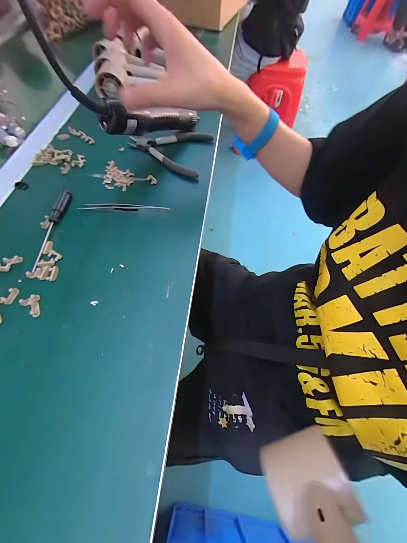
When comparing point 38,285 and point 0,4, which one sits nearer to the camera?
point 38,285

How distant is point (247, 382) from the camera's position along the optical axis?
0.34 metres

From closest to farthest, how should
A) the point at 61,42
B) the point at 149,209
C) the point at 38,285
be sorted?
the point at 38,285
the point at 149,209
the point at 61,42

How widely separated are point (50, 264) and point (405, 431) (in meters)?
0.41

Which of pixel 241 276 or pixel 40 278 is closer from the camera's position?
pixel 40 278

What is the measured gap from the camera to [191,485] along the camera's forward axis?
2.316ft

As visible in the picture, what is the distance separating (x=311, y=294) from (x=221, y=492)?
0.80m

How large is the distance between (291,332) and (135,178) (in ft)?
1.17

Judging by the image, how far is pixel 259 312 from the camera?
366mm

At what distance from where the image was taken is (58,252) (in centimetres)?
27.0

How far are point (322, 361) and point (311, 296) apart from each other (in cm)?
10.6

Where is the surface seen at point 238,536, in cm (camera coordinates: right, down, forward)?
(9.5, 72.3, 56.4)

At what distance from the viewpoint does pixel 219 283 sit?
45.6 centimetres

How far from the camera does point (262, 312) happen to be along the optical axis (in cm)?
36.6

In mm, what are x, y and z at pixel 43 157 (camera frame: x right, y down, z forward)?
(-264, -189, 341)

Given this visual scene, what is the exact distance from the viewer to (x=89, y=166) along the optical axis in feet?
1.13

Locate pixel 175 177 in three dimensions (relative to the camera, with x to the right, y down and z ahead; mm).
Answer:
(-47, -156, 344)

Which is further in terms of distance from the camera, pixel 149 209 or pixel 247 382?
pixel 247 382

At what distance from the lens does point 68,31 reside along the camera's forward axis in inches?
23.10

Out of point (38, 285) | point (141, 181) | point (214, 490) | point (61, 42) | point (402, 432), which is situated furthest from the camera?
point (214, 490)

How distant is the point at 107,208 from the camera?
30.2cm

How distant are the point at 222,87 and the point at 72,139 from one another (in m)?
0.30

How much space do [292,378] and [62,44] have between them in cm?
102.5
